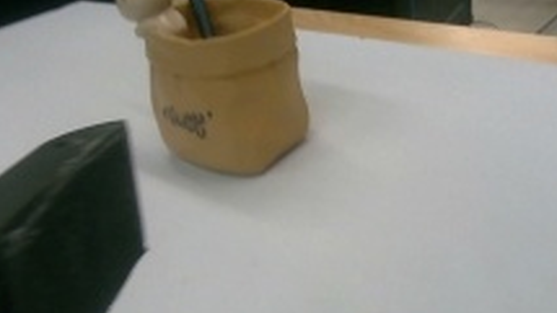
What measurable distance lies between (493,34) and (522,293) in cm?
33.1

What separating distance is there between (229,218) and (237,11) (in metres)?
0.122

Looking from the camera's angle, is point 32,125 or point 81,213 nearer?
point 81,213

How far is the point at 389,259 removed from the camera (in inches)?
8.95

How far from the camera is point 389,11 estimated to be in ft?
5.219

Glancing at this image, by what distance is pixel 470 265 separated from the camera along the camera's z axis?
0.705 ft

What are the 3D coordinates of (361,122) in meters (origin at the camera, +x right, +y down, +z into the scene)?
(0.050, -0.020, 0.332)

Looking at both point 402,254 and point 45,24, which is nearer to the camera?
point 402,254

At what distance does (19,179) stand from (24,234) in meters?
0.013

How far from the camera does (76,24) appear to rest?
617mm

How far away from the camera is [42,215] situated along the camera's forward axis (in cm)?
7.3

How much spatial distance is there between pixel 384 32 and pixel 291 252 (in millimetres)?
322

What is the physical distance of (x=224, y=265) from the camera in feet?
0.806

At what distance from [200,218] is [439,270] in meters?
0.119

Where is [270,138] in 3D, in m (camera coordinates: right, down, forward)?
(-0.003, -0.009, 0.295)

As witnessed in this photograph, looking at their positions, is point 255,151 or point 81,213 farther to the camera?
point 255,151

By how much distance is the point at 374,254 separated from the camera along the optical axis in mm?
231

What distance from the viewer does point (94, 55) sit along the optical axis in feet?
1.708

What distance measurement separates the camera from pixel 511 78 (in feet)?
1.141

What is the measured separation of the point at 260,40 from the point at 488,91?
0.155 metres

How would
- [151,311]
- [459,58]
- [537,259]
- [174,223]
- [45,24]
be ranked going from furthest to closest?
[45,24] > [459,58] > [174,223] > [151,311] > [537,259]

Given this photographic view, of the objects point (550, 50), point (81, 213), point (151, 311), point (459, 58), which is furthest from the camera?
point (550, 50)

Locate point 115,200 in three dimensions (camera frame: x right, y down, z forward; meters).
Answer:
(-0.025, 0.007, 0.091)
